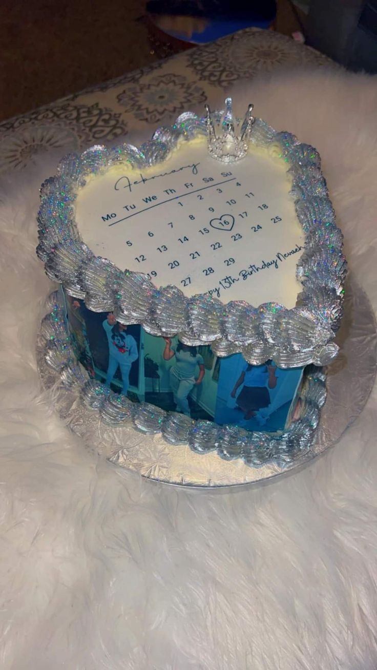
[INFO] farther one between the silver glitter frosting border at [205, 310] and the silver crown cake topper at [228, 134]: The silver crown cake topper.
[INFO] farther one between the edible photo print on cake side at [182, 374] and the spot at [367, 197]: The spot at [367, 197].
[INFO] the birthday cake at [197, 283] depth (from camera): 65.7 centimetres.
